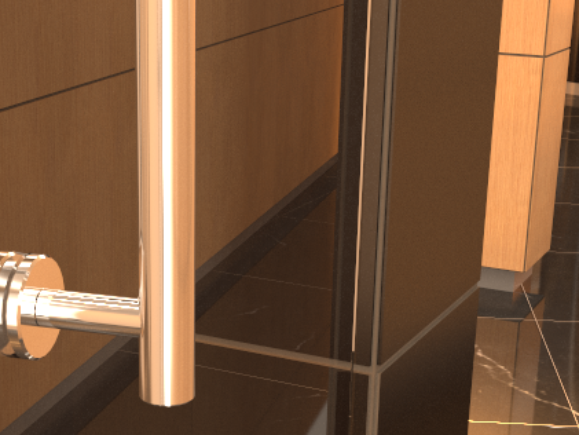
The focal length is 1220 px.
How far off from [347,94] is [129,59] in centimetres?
58

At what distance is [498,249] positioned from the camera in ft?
15.8

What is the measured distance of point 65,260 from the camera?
579 mm

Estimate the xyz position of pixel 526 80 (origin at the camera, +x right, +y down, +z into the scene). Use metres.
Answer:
(0.88, -0.51, 4.63)

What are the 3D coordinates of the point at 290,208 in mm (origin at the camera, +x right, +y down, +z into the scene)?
(1, -7, 1012)

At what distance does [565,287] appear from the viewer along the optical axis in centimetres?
496

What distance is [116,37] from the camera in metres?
0.62

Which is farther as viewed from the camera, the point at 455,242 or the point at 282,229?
the point at 455,242

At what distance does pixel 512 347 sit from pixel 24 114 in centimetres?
384

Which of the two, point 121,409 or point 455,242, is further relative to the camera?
point 455,242

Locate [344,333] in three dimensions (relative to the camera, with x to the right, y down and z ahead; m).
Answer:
(0.06, 0.12, 1.30)

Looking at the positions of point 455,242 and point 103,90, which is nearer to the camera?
point 103,90

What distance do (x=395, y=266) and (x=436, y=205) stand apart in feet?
0.47

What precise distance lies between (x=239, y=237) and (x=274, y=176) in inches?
3.7

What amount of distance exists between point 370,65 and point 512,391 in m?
2.70

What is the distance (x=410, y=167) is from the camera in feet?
4.50

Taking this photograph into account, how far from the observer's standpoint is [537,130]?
15.3 feet

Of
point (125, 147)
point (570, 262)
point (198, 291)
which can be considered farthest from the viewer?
point (570, 262)

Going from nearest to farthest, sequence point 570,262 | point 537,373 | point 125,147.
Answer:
1. point 125,147
2. point 537,373
3. point 570,262

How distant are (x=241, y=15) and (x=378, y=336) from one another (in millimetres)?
612

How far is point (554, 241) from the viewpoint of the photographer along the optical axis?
18.6 ft

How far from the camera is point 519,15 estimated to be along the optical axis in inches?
181

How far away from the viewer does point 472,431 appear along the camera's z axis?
3.51m
